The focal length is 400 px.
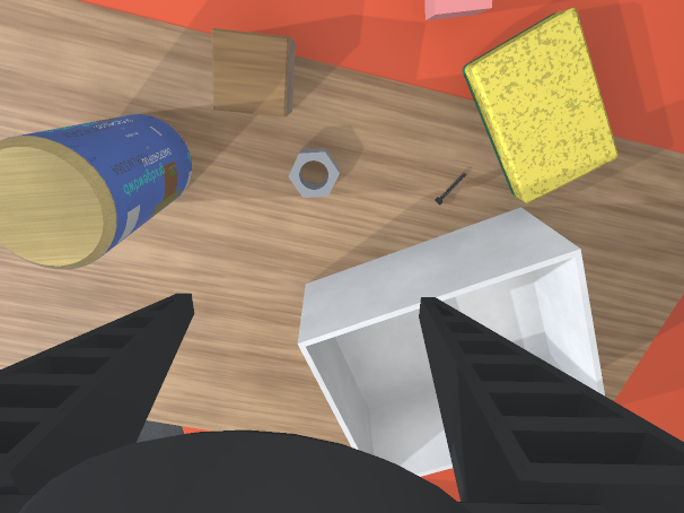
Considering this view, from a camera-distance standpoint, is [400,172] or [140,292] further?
[140,292]

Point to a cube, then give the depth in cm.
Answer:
(253, 72), 23.5 cm

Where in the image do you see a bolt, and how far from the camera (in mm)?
(449,189), 306 mm

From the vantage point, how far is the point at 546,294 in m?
0.320

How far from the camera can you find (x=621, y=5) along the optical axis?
264 mm

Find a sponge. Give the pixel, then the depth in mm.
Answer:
[542, 106], 264 mm

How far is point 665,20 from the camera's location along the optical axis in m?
0.268

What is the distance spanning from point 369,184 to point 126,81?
0.607 ft

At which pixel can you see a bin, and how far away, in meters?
(392, 351), 0.369 meters

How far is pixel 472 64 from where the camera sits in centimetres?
25.9

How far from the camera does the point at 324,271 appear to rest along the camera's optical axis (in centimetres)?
33.8

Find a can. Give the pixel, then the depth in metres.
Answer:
[79,187], 0.183 metres

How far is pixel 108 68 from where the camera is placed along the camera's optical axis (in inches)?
10.72

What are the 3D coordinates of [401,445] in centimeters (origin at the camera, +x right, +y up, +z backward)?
(5.0, -16.0, -34.6)

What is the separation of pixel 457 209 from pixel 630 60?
15.0 centimetres

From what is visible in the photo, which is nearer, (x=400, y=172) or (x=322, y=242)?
(x=400, y=172)

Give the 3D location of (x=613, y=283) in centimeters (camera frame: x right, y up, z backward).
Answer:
(23.2, -2.2, -34.7)

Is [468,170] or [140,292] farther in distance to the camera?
[140,292]

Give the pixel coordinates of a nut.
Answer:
(308, 187)

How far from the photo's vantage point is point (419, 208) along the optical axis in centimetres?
31.7

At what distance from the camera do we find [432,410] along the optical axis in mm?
365

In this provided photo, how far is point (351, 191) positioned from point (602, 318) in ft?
0.827

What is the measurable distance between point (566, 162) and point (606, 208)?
7.3 centimetres
